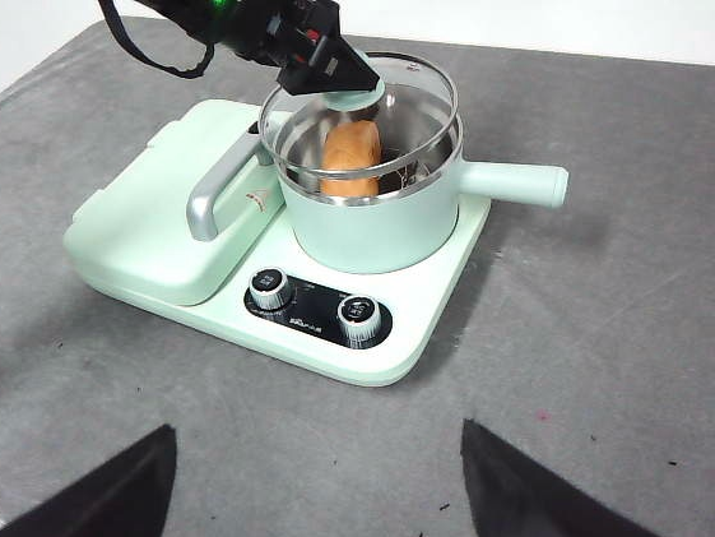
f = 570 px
Lining my fingers up with the lid seen at (404, 128) takes a sideways move of 7 cm to the right.
The off-center distance of the orange-brown potato seen at (353, 143) from the gripper centerline is 3 cm to the right.
In the camera picture, the vertical way to aim at the lid seen at (404, 128) is up.
The axial distance from the jaws to the orange-brown potato seen at (353, 143) is 38 cm.
The forward distance from the fingertips along the tool axis to the lid seen at (404, 128) is 40 cm.
